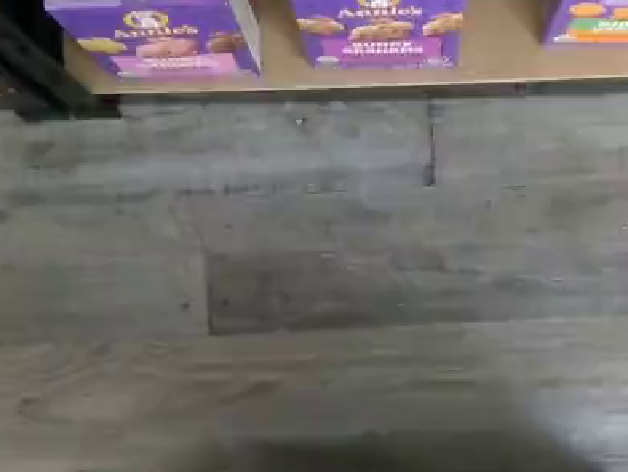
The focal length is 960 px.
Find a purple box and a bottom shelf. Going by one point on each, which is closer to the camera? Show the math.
Purple box: at (157, 28), depth ≈ 77.1 cm
Bottom shelf: at (500, 61), depth ≈ 92.1 cm
Compare the depths: 77.1 < 92.1
Answer: purple box
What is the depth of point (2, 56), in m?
0.829
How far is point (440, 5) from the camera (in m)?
0.765
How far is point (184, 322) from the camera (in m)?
0.993
